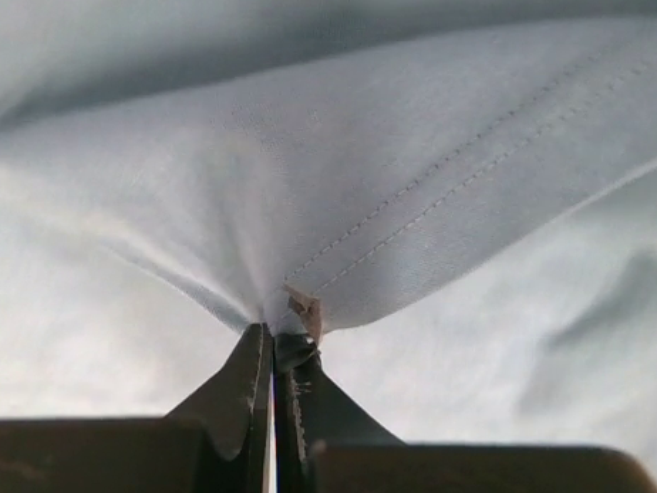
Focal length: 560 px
Query: If I drew a straight line from the point at [235, 280] to the point at [225, 418], how long would it be? Give it in inches. Number only.
Result: 4.1
Query: Camera distance of the point at [342, 7]? Give it in inches. Number only.
Result: 5.6
Query: I need to know: is the point at [629, 74] nearer the camera than the point at [225, 418] is?
Result: no
Query: How far is the point at [532, 426] from me, looking through this camera? Give it in inches. Number only.
Result: 8.7
Query: depth of the point at [235, 280]
Give it in inches. Number only.
Result: 7.2
Query: Would you say the point at [497, 355] or the point at [290, 222] is farther from the camera?
Result: point at [497, 355]
